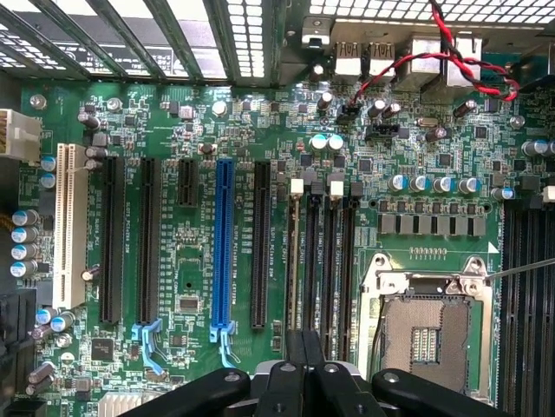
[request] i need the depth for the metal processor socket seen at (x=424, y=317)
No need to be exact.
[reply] 195mm
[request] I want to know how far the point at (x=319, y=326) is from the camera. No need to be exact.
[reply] 193mm
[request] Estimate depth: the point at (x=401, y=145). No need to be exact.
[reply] 196mm
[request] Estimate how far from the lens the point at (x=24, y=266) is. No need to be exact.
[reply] 182mm
